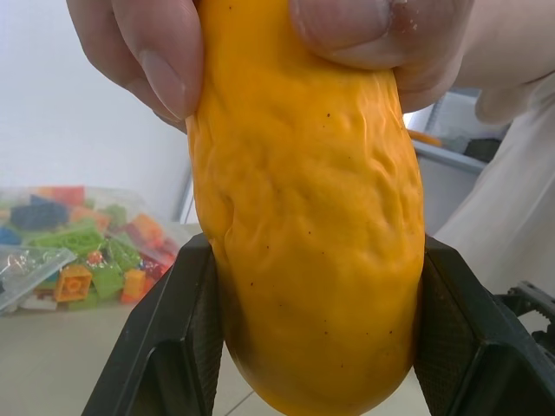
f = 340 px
What's the camera depth reading for the point at (x=355, y=286)? Answer in a sentence. The camera is 0.063 meters from the point at (x=355, y=286).
I'd like the distance from the camera to the point at (x=77, y=276). Tell me briefly. 0.390 meters from the camera.
At what distance from the camera does the point at (x=188, y=35) appear? Tell me briefly. About 0.065 meters from the camera.
Can you tell how far the point at (x=299, y=146) is from the camera? Tell me briefly. Depth: 0.062 meters.
Compute the depth of the point at (x=288, y=350) in camera coordinates. Tell me briefly. Around 0.068 meters.
Distance of the point at (x=375, y=250) relative to the point at (x=77, y=276)? Tell me briefly. About 0.414 meters apart.
